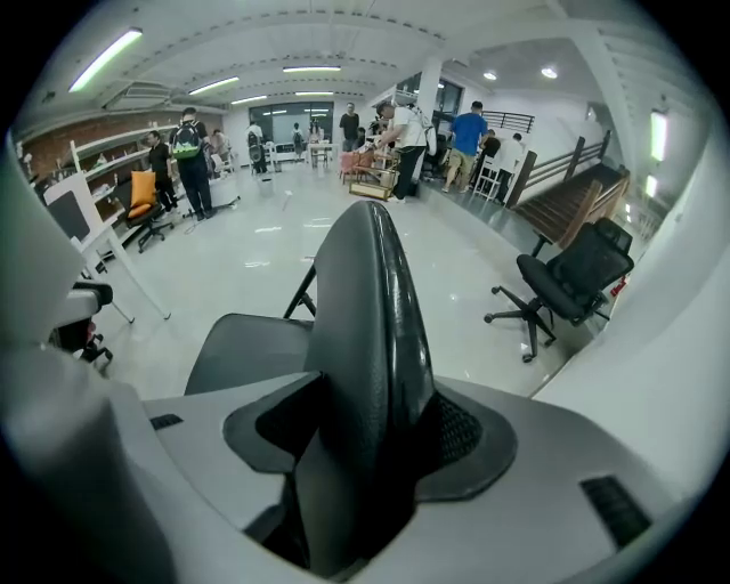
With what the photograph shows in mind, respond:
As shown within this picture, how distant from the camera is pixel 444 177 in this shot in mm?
3563

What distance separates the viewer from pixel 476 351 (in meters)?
0.902

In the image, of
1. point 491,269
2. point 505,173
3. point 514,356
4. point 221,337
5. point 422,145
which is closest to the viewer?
point 221,337

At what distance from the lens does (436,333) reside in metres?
0.977

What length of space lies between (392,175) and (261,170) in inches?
147.11

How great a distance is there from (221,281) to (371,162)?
336.1cm

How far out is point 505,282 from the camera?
142.5 centimetres

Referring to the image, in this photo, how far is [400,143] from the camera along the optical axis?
6.508ft

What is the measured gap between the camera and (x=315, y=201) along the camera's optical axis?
2.316 metres

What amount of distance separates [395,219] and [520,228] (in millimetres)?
1898

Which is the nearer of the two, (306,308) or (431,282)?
(306,308)

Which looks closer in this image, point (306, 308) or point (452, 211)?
point (306, 308)

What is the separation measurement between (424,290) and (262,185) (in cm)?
290.9

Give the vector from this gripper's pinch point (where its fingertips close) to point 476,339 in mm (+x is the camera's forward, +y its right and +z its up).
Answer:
(858, 695, -257)

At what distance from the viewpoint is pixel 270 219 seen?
1815mm

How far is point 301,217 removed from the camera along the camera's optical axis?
1893mm

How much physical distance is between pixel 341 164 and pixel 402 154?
1.416 meters

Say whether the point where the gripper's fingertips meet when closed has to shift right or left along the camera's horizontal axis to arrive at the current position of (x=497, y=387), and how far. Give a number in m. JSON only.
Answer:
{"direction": "right", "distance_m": 0.732}

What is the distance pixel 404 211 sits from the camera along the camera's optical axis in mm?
2312

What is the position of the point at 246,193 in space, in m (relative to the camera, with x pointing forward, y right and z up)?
(2.584, -2.252, 1.818)

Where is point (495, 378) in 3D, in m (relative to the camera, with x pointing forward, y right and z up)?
(0.787, 0.731, -0.501)

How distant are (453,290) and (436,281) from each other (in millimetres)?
152

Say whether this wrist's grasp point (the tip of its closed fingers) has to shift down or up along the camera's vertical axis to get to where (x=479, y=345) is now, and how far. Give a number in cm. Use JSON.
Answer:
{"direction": "down", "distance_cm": 28.7}

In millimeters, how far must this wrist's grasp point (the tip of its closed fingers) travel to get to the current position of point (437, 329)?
1012

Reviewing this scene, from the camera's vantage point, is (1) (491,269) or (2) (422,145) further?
(2) (422,145)

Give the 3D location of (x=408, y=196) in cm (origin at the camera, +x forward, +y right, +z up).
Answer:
(291.4, 76.6, 173.6)

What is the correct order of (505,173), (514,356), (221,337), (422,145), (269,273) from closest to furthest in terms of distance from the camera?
(221,337) → (514,356) → (269,273) → (422,145) → (505,173)
